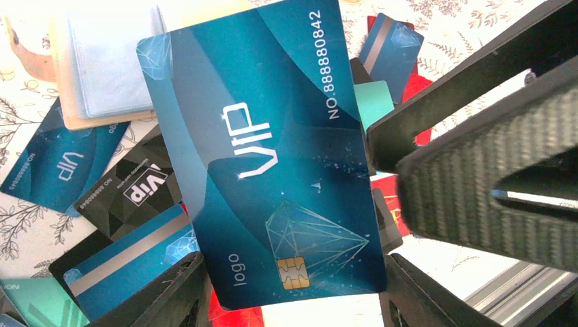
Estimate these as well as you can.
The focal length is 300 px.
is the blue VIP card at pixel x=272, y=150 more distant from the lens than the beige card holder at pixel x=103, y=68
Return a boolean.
false

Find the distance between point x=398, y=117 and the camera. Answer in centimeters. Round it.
9 centimeters

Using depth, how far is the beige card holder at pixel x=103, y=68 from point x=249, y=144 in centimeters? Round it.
20 centimeters

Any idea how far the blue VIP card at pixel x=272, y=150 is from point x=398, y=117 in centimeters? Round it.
4 centimeters

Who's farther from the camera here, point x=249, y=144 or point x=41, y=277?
point x=41, y=277

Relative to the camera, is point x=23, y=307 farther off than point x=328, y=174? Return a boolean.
true

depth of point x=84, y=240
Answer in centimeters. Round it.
20 centimeters

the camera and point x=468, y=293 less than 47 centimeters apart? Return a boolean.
true

